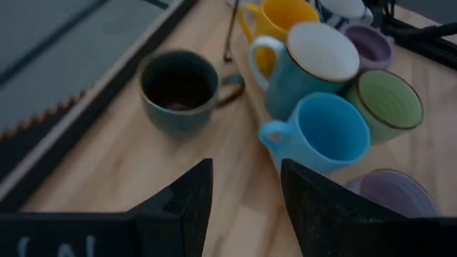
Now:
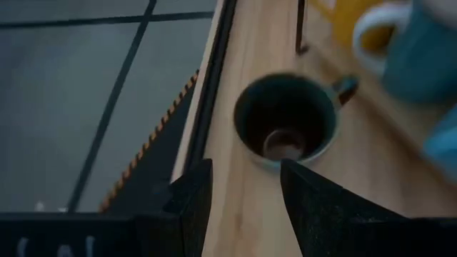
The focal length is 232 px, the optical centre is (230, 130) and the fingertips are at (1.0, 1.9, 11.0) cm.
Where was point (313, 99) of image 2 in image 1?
[207, 78]
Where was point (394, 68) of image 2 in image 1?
[271, 89]
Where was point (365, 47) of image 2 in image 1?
[257, 64]
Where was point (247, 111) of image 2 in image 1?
[158, 72]
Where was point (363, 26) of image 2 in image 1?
[256, 45]
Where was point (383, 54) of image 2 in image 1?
[269, 76]
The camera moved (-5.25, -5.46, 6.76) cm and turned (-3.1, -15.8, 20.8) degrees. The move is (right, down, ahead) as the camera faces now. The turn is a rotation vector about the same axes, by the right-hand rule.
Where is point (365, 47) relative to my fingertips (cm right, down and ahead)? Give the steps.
Match in image 1: (257, 64)
Lens distortion: small
Without the rotation = (257, 64) rotated by (3.1, 15.8, -20.8) degrees = (295, 28)
Parallax in x = 295 - 365 = -70 px
Pixels from centre = 295 - 230 = 65 px
Depth = (focal length · move right - pixels from centre · move ahead) / parallax = (232 · (-5.25) - 65 · 6.76) / (-70) = (-1218 - 439.4) / (-70) = -1657.4 / (-70) = 23.7 cm
Right of the camera ≈ 14.0 cm
Down from the camera ≈ -8.6 cm
Offset = (right, down, depth) - fingertips = (14.0, -8.6, 23.7) - (1.0, 1.9, 11.0) = (13.0, -10.5, 12.7) cm
Between the fingers? no
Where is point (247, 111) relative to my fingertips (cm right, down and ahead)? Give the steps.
Match in image 1: (158, 72)
Lens distortion: small
Without the rotation = (158, 72) rotated by (3.1, 15.8, -20.8) degrees = (205, 79)
Parallax in x = 205 - 247 = -42 px
Pixels from centre = 205 - 230 = -25 px
Depth = (focal length · move right - pixels from centre · move ahead) / parallax = (232 · (-5.25) - (-25) · 6.76) / (-42) = (-1218 - (-169)) / (-42) = -1049 / (-42) = 25.0 cm
Right of the camera = (x - centre x) · depth / focal length = (247 - 230) · 25.0 / 232 = 1.8 cm
Down from the camera = (y - centre y) · depth / focal length = (111 - 130) · 25.0 / 232 = -2.0 cm
Offset = (right, down, depth) - fingertips = (1.8, -2.0, 25.0) - (1.0, 1.9, 11.0) = (0.8, -3.9, 14.0) cm
Between the fingers? no
